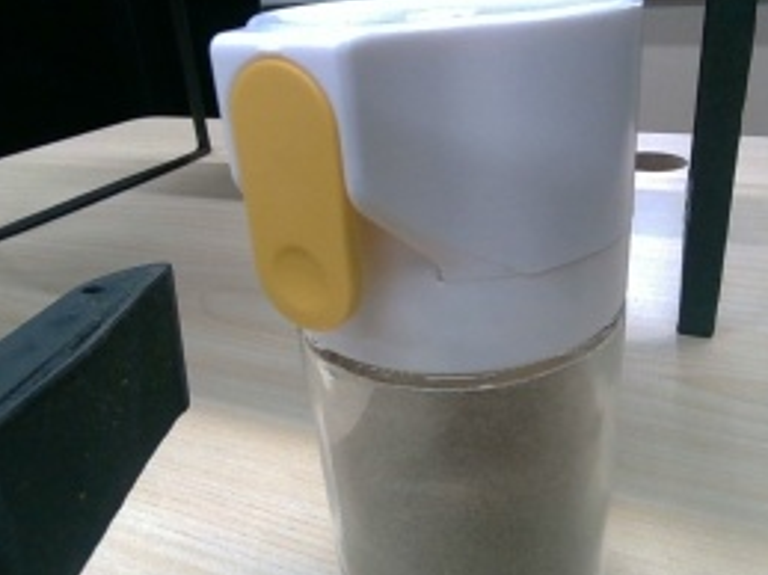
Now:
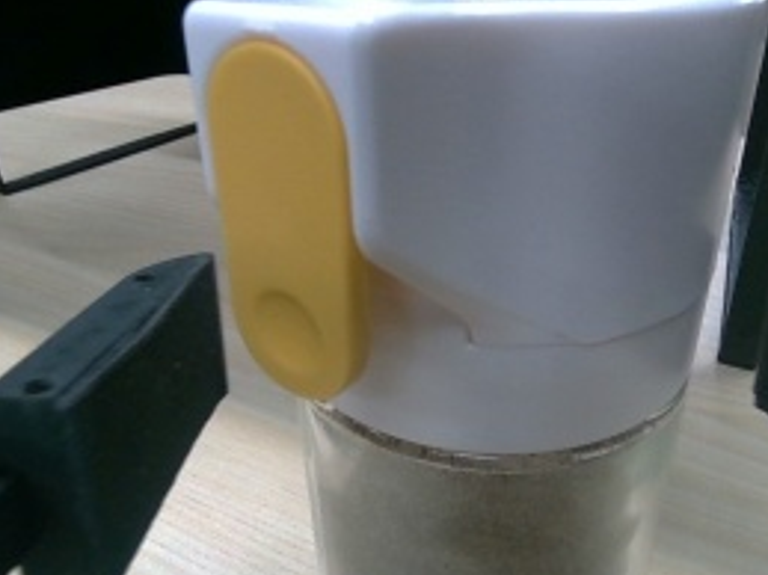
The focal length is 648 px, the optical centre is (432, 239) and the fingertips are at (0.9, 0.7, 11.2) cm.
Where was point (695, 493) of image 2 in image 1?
[658, 444]
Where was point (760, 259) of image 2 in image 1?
[705, 238]
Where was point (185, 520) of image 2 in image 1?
[202, 510]
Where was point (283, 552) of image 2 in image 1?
[296, 529]
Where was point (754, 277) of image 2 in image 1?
[702, 255]
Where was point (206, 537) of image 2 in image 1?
[224, 523]
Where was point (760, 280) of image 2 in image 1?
[708, 258]
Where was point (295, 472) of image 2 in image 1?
[300, 462]
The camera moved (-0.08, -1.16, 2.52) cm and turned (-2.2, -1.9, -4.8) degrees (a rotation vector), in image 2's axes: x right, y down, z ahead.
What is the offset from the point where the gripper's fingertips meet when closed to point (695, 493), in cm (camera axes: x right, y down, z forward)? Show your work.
Match in image 1: (658, 444)
Lens distortion: small
With the camera's turn undone = (658, 444) rotated by (2.2, 1.9, 4.8) degrees = (662, 438)
Parallax in y = 438 - 493 = -55 px
Pixels from centre = 438 - 239 = 199 px
Depth = (focal length · move down - pixels from centre · move ahead) / parallax = (648 · (-1.16) - 199 · 2.52) / (-55) = (-751.68 - 501.48) / (-55) = -1253.16 / (-55) = 22.8 cm
Right of the camera = (x - centre x) · depth / focal length = (695 - 432) · 22.8 / 648 = 9.3 cm
Down from the camera = (y - centre y) · depth / focal length = (493 - 239) · 22.8 / 648 = 8.9 cm
Offset = (right, down, depth) - fingertips = (9.3, 8.9, 22.8) - (0.9, 0.7, 11.2) = (8.4, 8.2, 11.6) cm
Is that point where the fingertips would close? no
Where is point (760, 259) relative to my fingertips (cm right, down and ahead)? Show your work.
Match in image 1: (705, 238)
Lens distortion: small
With the camera's turn undone = (705, 238) rotated by (2.2, 1.9, 4.8) degrees = (731, 237)
Parallax in x = 731 - 760 = -29 px
Pixels from centre = 731 - 432 = 299 px
Depth = (focal length · move right - pixels from centre · move ahead) / parallax = (648 · (-0.08) - 299 · 2.52) / (-29) = (-51.84 - 753.48) / (-29) = -805.32 / (-29) = 27.8 cm
Right of the camera = (x - centre x) · depth / focal length = (760 - 432) · 27.8 / 648 = 14.1 cm
Down from the camera = (y - centre y) · depth / focal length = (259 - 239) · 27.8 / 648 = 0.9 cm
Offset = (right, down, depth) - fingertips = (14.1, 0.9, 27.8) - (0.9, 0.7, 11.2) = (13.2, 0.2, 16.6) cm
Is that point where the fingertips would close? no
